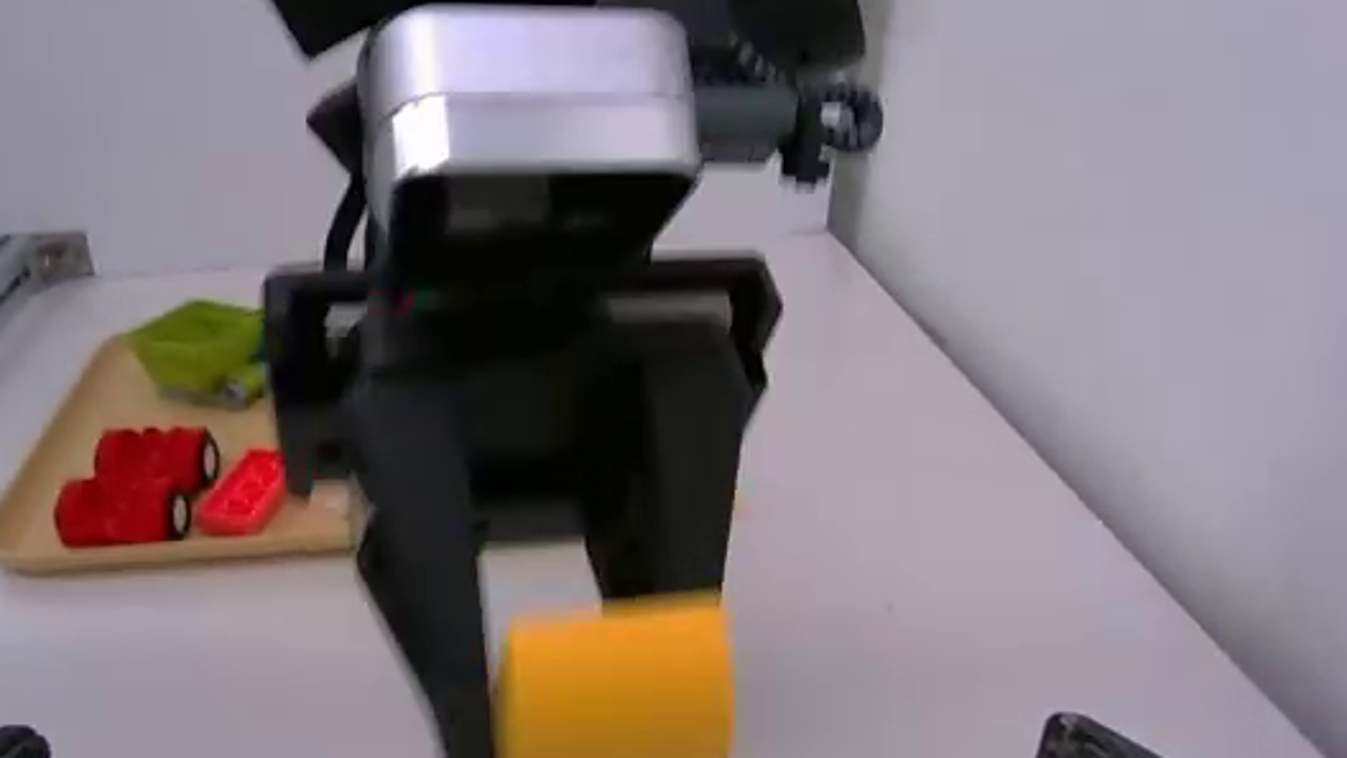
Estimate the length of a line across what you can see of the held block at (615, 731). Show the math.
Actual size ≈ 3.4 cm
Edges: (498, 744), (731, 719)
Apparent size = sqrt((731 - 498)^2 + (744 - 719)^2) = 234 px
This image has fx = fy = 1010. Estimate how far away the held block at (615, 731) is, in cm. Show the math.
Depth = focal length * actual size / apparent size = 1010 * 3.4 / 234 = 14.7 cm
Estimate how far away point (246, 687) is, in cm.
42.8
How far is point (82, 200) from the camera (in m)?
0.810
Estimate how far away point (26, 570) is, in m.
0.497
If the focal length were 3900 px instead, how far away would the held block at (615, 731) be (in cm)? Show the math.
Depth = focal length * actual size / apparent size = 3900 * 3.4 / 234 = 56.7 cm
